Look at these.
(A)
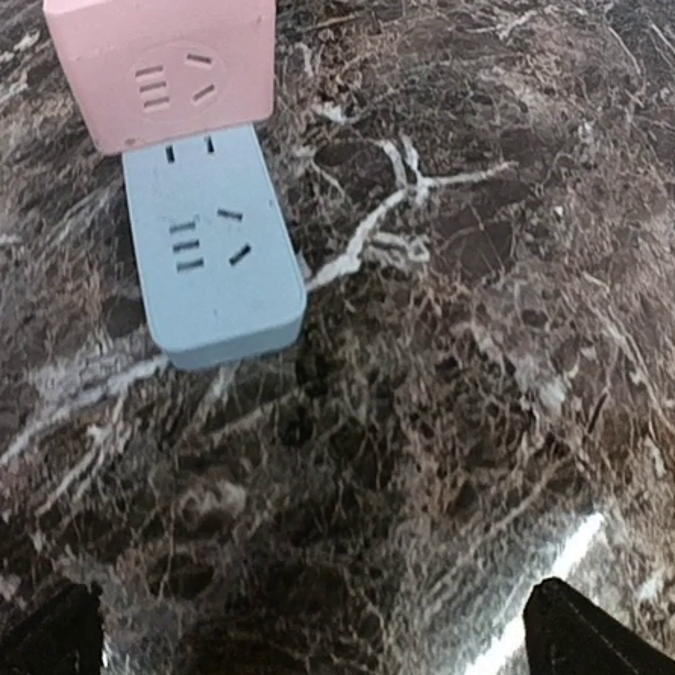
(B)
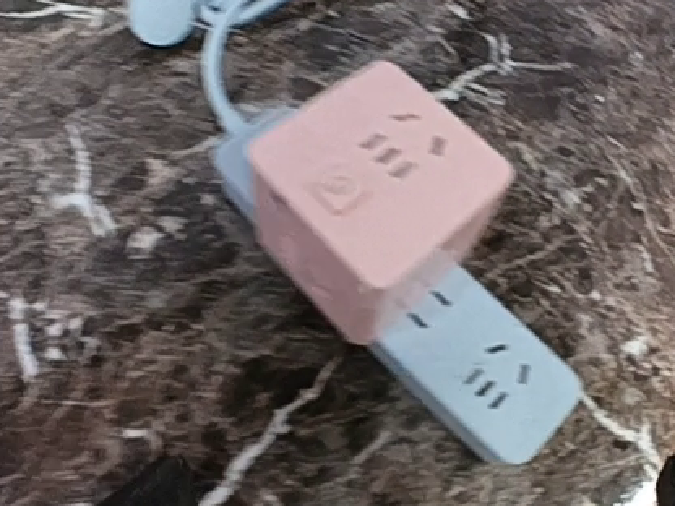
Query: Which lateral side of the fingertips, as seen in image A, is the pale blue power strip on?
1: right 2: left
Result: 2
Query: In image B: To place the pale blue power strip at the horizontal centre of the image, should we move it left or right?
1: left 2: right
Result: 1
